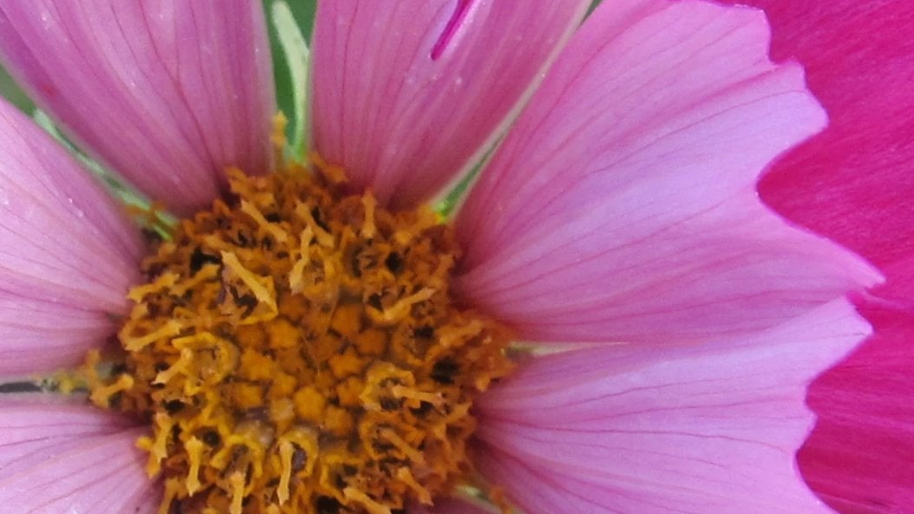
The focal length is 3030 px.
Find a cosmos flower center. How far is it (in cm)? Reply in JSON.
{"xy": [301, 361], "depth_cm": 13.3}
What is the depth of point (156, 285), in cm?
13.5
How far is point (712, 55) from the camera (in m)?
0.113
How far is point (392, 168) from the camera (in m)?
0.132
